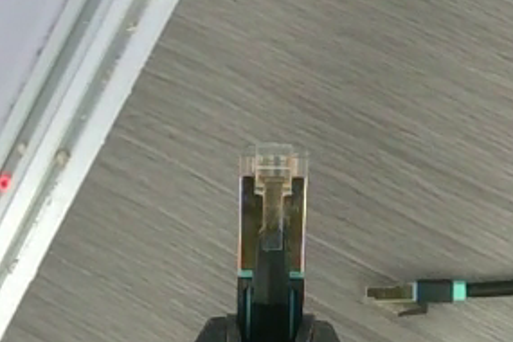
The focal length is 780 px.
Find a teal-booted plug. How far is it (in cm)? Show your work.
Position in the image: (407, 297)
Endpoints: (378, 304), (465, 289)
Apparent span = √((465 − 378)² + (304 − 289)²) = 88 px
Physical span ≈ 3.9 cm
Distance from the camera = focal length × physical span / apparent span = 780 × 3.9 / 88 = 34.6 cm
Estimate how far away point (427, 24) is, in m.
0.356
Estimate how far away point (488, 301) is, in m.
0.344
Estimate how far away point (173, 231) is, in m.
0.368
